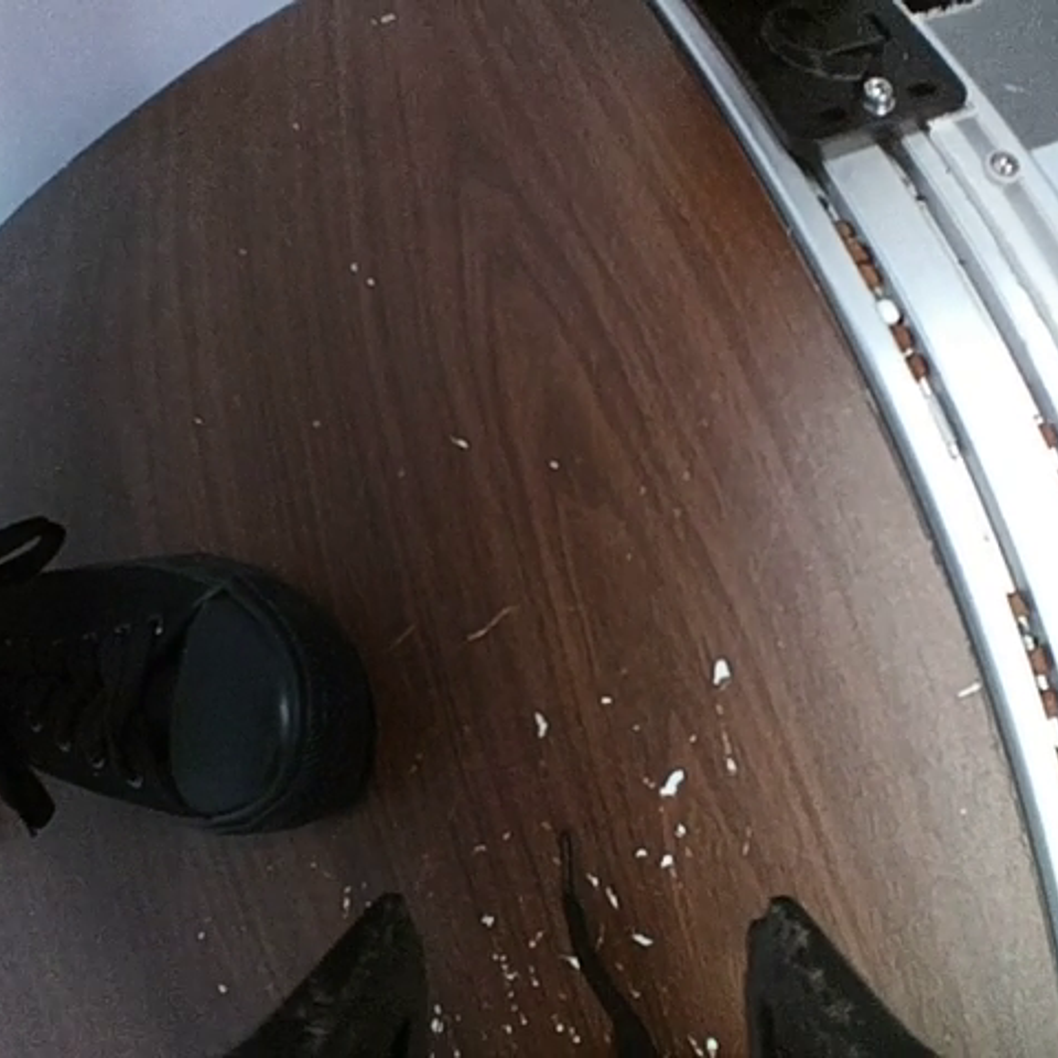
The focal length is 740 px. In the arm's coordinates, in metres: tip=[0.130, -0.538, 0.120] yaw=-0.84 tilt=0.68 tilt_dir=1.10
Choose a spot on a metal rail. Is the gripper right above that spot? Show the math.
Metal rail: at (1001, 441)
Spot straight below the gripper: (691, 820)
Gap right in the image ≈ 0.093 m
Gap up in the image ≈ 0.102 m
Image right, in the arm's axes = (cos(yaw), sin(yaw)) = (cos(-0.84), sin(-0.84)) = (0.667, -0.745)
Image up, in the arm's axes = (-sin(yaw), cos(yaw)) = (0.745, 0.667)
Move = gap right * image right + gap up * image up = 0.093 * (0.667, -0.745) + 0.102 * (0.745, 0.667) = (0.138, -0.001) m
Target = tip + move = (0.130, -0.538) + (0.138, -0.001) = (0.268, -0.539) m
Length of the move = sqrt(0.138^2 + (-0.001)^2) = 0.138 m
Lined up (within 0.02 m)? 0.138 >= 0.02, so no
